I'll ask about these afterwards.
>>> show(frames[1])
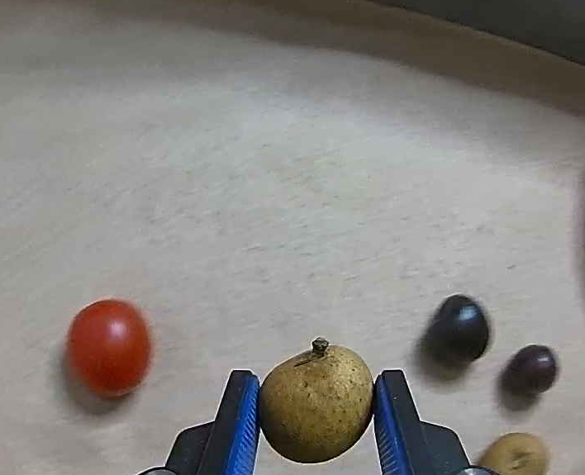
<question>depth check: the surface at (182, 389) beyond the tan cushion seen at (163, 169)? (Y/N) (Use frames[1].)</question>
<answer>N</answer>
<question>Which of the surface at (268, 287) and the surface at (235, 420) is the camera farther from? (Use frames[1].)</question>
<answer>the surface at (268, 287)</answer>
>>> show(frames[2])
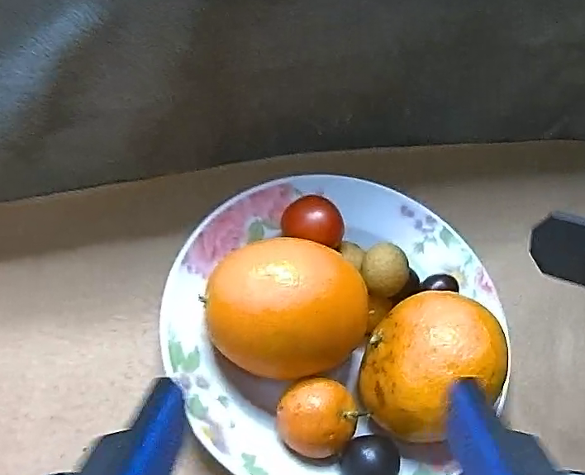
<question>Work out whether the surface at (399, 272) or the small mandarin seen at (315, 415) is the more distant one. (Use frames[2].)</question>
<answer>the surface at (399, 272)</answer>
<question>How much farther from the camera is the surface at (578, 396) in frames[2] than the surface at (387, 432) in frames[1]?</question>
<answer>17.7 centimetres</answer>
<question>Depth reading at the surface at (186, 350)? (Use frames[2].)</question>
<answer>about 22.7 centimetres</answer>
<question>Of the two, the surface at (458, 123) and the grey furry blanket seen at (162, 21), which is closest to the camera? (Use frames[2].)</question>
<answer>the grey furry blanket seen at (162, 21)</answer>
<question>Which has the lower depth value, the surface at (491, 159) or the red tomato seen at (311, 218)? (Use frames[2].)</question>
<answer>the red tomato seen at (311, 218)</answer>
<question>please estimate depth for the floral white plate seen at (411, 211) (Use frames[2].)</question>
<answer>about 29.0 centimetres</answer>
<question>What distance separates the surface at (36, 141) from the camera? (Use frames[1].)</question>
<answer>about 21.0 centimetres</answer>
